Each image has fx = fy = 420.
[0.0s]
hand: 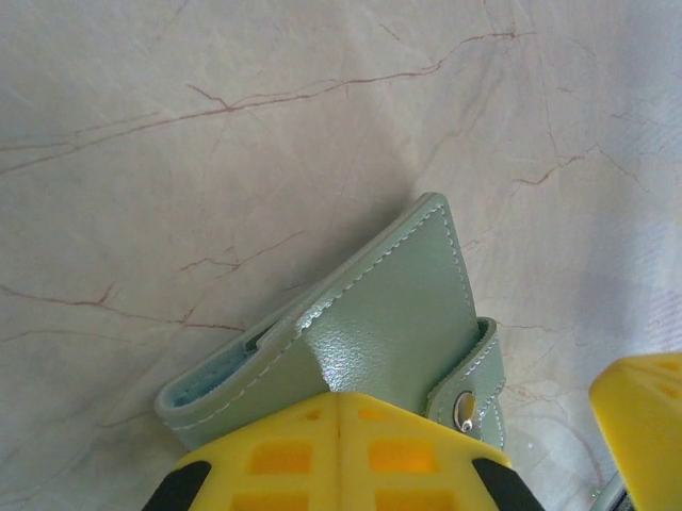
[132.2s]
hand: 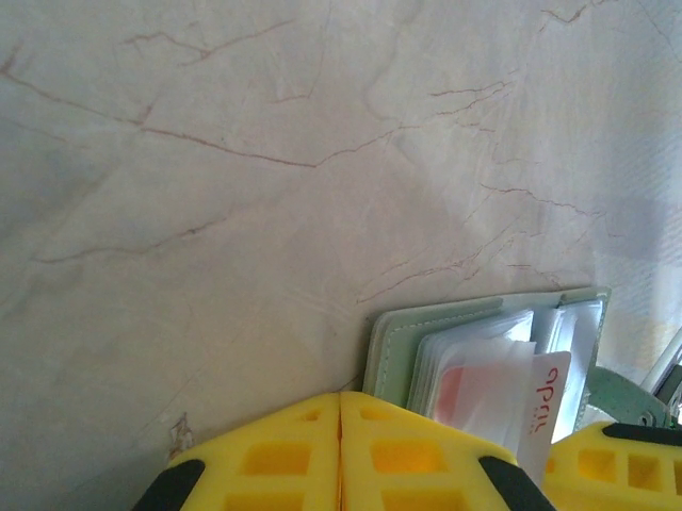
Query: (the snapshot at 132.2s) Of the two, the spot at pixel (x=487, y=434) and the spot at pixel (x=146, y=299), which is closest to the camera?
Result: the spot at pixel (x=146, y=299)
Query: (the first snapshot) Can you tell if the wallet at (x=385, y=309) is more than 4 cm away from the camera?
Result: yes
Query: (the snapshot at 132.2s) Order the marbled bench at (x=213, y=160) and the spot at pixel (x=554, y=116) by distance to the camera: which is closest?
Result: the marbled bench at (x=213, y=160)
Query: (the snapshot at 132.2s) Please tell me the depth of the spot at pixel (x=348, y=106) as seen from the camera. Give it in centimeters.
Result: approx. 7.9 cm
